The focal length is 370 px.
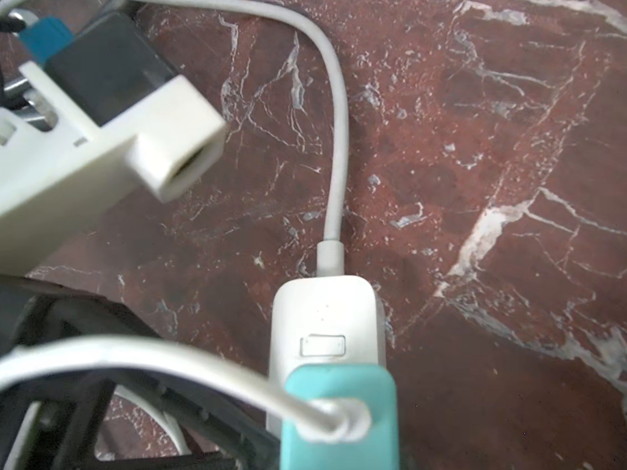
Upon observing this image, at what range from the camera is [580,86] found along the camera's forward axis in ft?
0.538

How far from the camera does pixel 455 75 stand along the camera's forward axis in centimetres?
18.8

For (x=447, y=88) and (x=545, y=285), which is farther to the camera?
(x=447, y=88)

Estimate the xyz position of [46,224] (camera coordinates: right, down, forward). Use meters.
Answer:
(-0.079, -0.003, 0.116)

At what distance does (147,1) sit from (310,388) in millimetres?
297

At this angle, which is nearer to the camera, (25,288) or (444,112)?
(25,288)

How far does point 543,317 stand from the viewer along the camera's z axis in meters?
0.135

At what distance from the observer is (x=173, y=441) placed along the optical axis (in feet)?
0.536

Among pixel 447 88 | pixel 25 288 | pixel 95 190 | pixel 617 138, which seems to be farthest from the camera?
pixel 447 88

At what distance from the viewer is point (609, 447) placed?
0.114 metres

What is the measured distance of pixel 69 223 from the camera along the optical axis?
12.5 cm

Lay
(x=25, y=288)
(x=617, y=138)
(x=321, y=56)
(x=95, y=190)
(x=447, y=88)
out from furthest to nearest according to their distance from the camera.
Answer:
(x=321, y=56)
(x=447, y=88)
(x=617, y=138)
(x=95, y=190)
(x=25, y=288)

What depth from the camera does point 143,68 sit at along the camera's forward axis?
4.86 inches

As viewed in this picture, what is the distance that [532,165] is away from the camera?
0.158 meters

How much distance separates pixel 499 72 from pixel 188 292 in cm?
18.5

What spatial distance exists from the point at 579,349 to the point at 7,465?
0.557 ft

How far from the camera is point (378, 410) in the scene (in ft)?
0.249

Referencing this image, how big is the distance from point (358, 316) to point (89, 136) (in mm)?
97

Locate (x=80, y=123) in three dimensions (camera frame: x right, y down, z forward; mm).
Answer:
(-67, -29, 114)

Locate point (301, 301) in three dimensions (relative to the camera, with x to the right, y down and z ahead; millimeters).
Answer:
(-4, 22, 134)

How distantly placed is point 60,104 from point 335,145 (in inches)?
4.44

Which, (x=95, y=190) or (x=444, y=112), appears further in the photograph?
(x=444, y=112)

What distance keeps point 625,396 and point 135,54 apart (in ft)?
0.632
